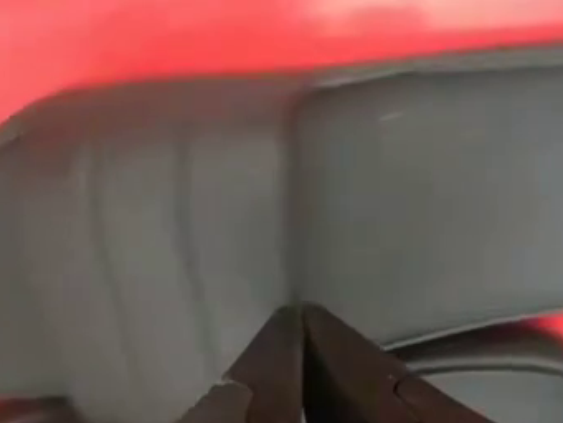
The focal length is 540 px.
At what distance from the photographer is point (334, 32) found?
15.1cm

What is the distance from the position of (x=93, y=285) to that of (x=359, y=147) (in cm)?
8.4

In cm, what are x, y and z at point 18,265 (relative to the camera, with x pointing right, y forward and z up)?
(-7.7, 15.2, -1.6)

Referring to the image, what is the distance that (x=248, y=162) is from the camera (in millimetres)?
142

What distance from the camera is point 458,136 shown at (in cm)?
15.8

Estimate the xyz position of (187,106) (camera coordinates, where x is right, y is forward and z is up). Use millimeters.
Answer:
(-25, 144, 28)

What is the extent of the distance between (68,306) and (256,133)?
74 millimetres

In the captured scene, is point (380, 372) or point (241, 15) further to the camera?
point (241, 15)

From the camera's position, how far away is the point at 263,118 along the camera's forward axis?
5.60 inches

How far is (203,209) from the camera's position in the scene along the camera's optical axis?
14.3cm

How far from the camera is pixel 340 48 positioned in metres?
0.153

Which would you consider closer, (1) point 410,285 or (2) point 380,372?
(2) point 380,372

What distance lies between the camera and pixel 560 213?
0.166 m

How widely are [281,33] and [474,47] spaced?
2.16 inches

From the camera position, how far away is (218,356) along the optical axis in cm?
15.2

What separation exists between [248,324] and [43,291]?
0.199 feet

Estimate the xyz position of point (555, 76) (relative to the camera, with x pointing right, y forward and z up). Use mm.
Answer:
(77, 157, 38)

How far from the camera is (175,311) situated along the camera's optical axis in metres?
0.150

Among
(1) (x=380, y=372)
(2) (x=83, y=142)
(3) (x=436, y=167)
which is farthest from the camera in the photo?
(3) (x=436, y=167)

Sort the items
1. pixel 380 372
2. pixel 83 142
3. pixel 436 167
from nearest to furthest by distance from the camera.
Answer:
pixel 380 372 → pixel 83 142 → pixel 436 167
